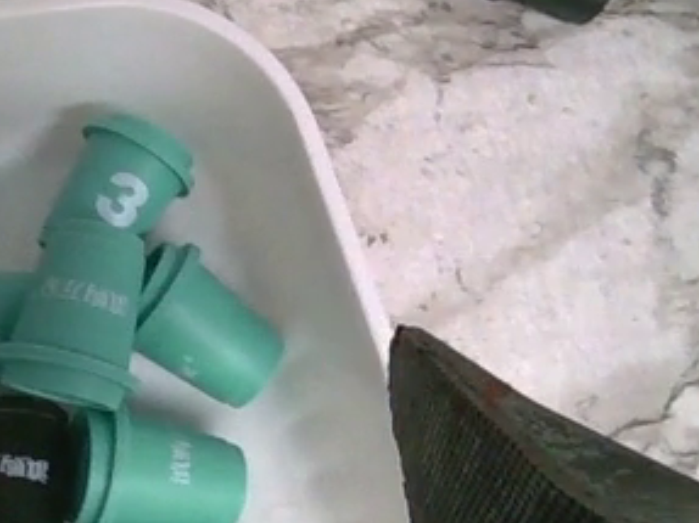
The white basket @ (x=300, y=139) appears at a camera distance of twenty-four centimetres.
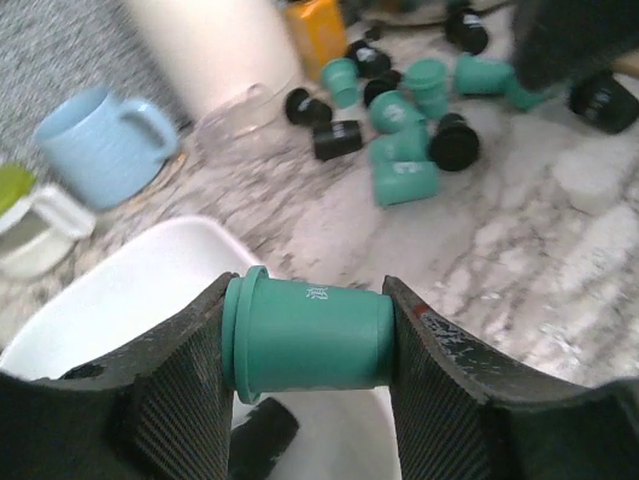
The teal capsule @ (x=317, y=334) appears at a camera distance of eleven centimetres.
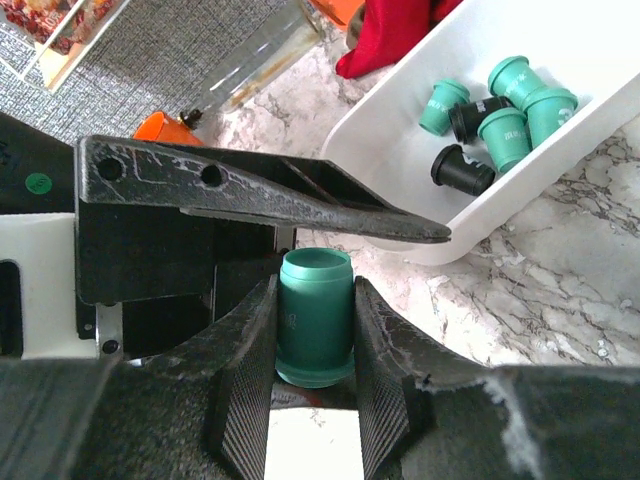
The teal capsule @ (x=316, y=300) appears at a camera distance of thirteen centimetres.
